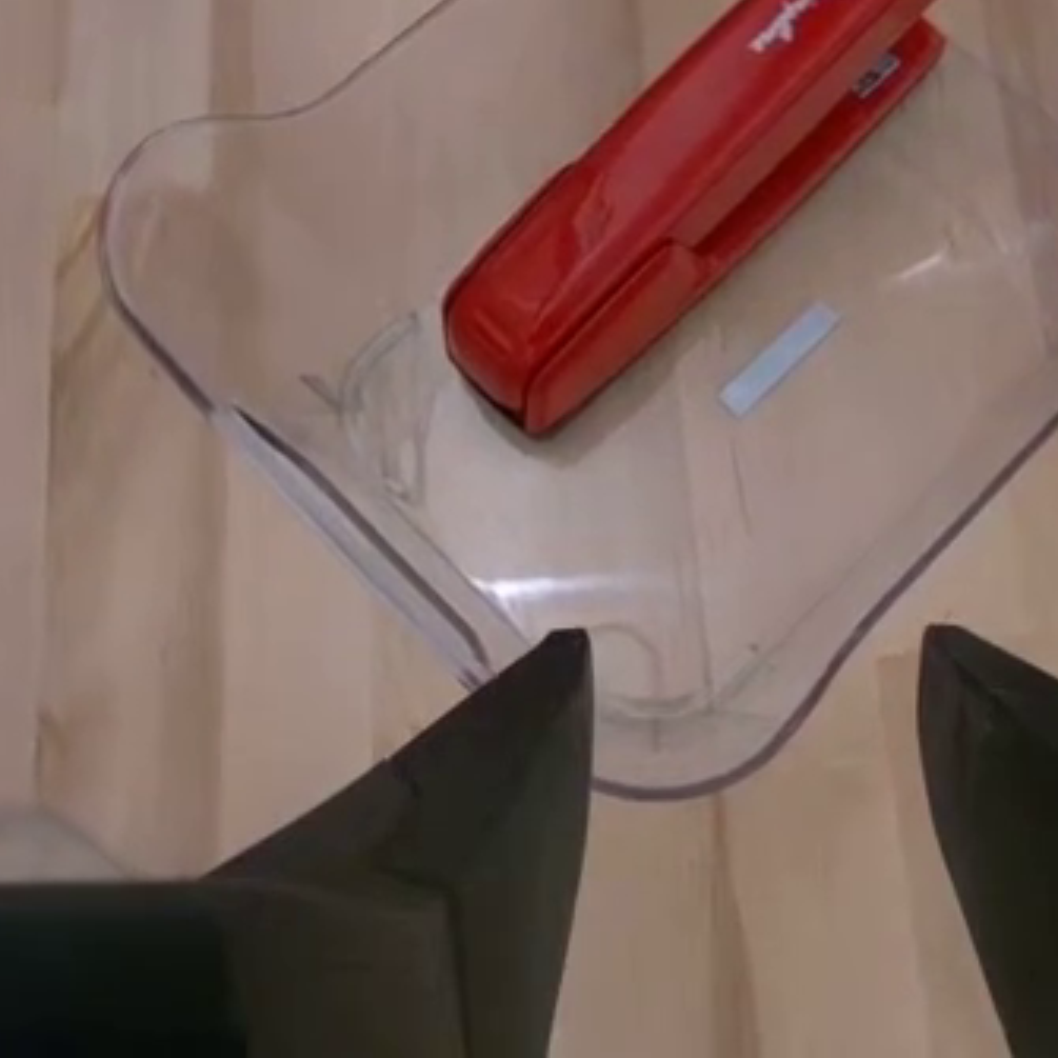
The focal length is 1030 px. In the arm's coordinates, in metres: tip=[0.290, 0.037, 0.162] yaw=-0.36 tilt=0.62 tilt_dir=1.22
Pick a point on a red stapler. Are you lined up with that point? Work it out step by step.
Red stapler: pixel (693, 187)
Going straight down, the gripper lands at: (709, 732)
Offset right in the image ≈ -0.005 m
Offset up in the image ≈ 0.132 m
Image right, in the arm's axes = (cos(yaw), sin(yaw)) = (cos(-0.36), sin(-0.36)) = (0.936, -0.352)
Image up, in the arm's axes = (-sin(yaw), cos(yaw)) = (0.352, 0.936)
Move = offset right * image right + offset up * image up = -0.005 * (0.936, -0.352) + 0.132 * (0.352, 0.936) = (0.042, 0.125) m
Target = tip + move = (0.290, 0.037) + (0.042, 0.125) = (0.332, 0.162) m
Distance to move = sqrt(0.042^2 + 0.125^2) = 0.132 m
Lined up (within 0.02 m)? 0.132 >= 0.02, so no
